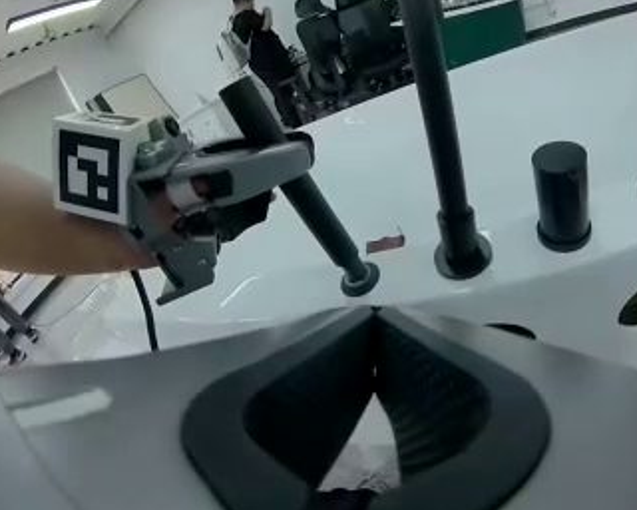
Compute the norm of the vector from point (273,154) to the holder at (357,277).
[A] 7 cm
[B] 15 cm
[C] 11 cm
[D] 22 cm
-> [B] 15 cm
Find the distance between point (532,110) and point (574,257).
[A] 113 cm
[B] 186 cm
[C] 69 cm
-> [C] 69 cm
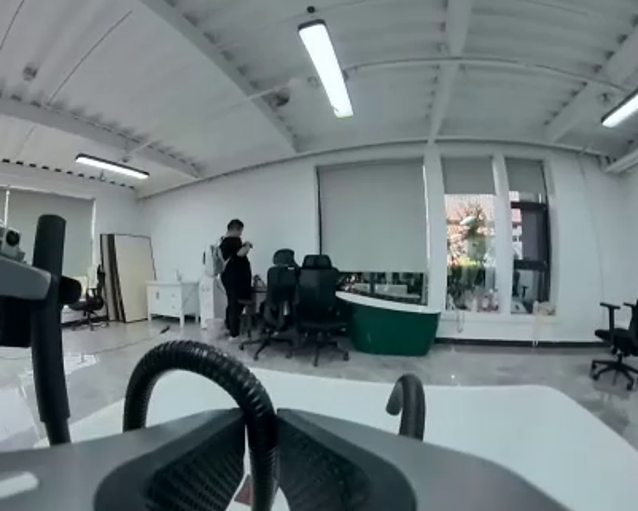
Compute the norm of the vector from point (478,212) to point (166,88).
[A] 802 cm
[B] 398 cm
-> [B] 398 cm
Find the distance between point (268,341) and point (454,405).
[A] 389 cm
[B] 69 cm
[C] 218 cm
[D] 123 cm
-> [C] 218 cm
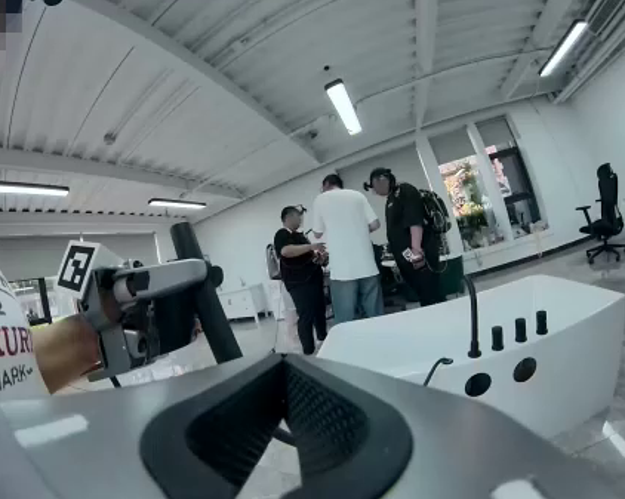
Compute the norm of the vector from point (286,82) to point (434,370).
[A] 159 cm
[B] 262 cm
[C] 433 cm
-> [B] 262 cm
Find the distance between point (271,120) and point (480,367).
[A] 282 cm
[B] 184 cm
[C] 120 cm
-> [A] 282 cm
